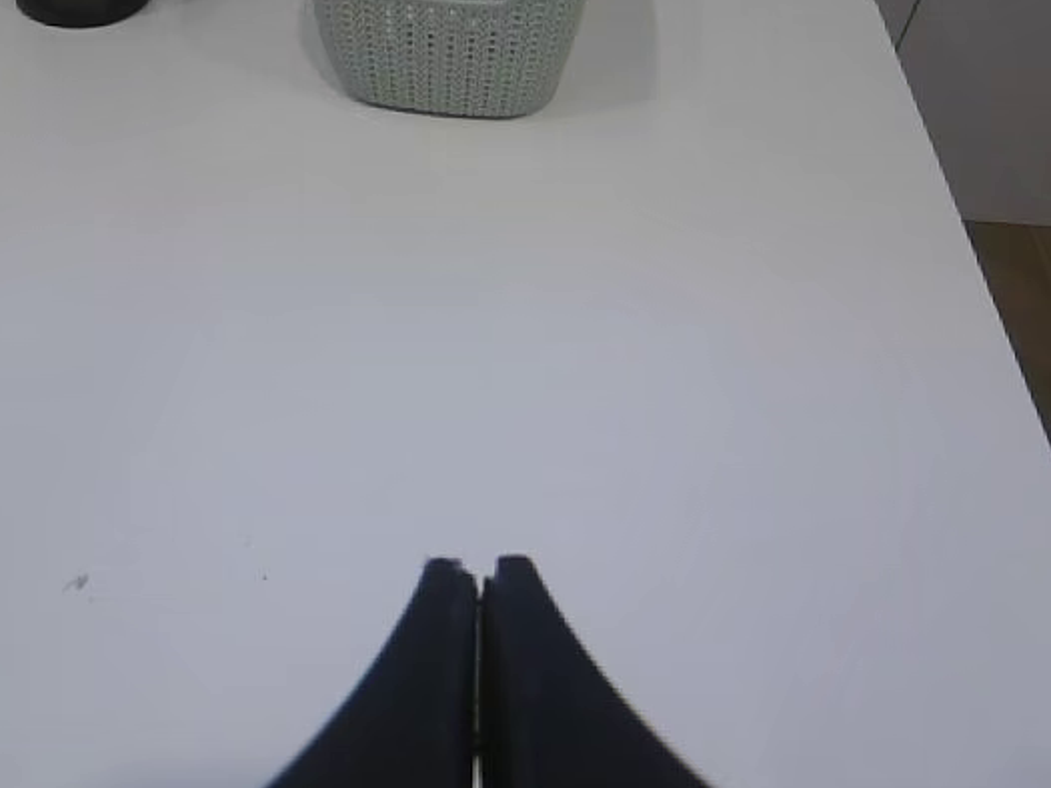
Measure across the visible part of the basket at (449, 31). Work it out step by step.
Actual size ≈ 13.7 cm
Edges: (319, 30), (577, 30)
Size in the image = 577 - 319 = 258 px
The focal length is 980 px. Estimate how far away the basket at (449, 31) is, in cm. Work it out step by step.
Distance from the camera = focal length × actual size / size in the image = 980 × 13.7 / 258 = 52.0 cm
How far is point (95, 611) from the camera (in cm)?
34.9
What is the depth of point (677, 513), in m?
0.392
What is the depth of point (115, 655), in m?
0.340
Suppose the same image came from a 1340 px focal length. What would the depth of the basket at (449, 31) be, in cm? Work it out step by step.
Distance from the camera = focal length × actual size / size in the image = 1340 × 13.7 / 258 = 71.2 cm
